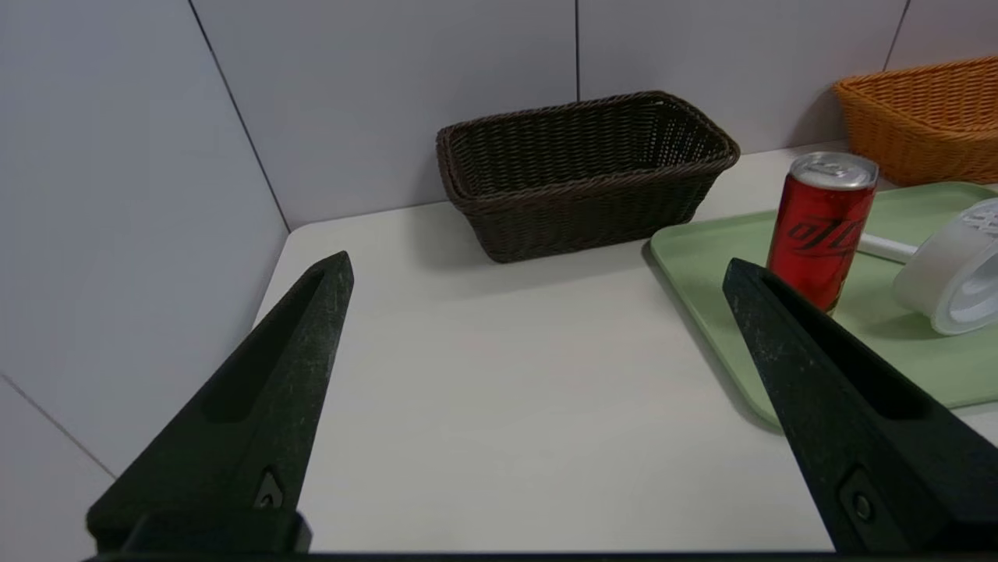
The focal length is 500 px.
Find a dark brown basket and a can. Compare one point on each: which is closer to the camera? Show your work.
Dark brown basket: pixel (549, 170), depth ≈ 64.8 cm
Can: pixel (829, 186), depth ≈ 32.6 cm
Compare the depths: 32.6 < 64.8
Closer: can
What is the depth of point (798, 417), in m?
0.092
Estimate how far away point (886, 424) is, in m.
0.072
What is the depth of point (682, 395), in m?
0.392
